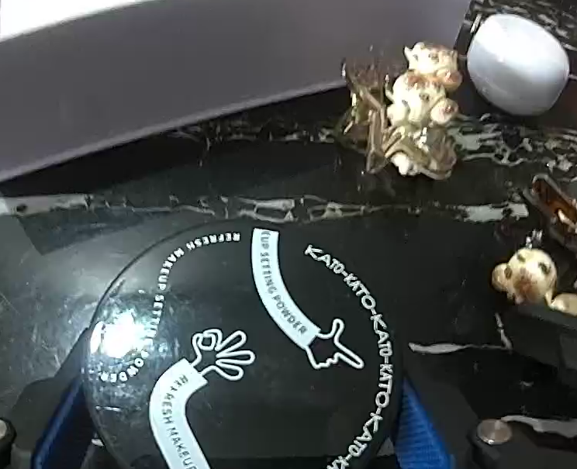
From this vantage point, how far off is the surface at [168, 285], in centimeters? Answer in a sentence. The depth is 10.0 centimetres.
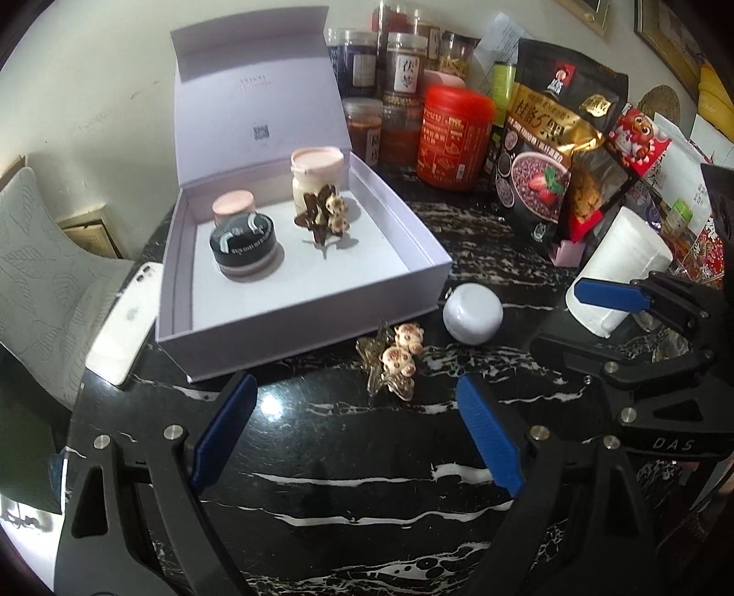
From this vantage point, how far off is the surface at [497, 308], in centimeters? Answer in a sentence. The depth is 20.9 centimetres.
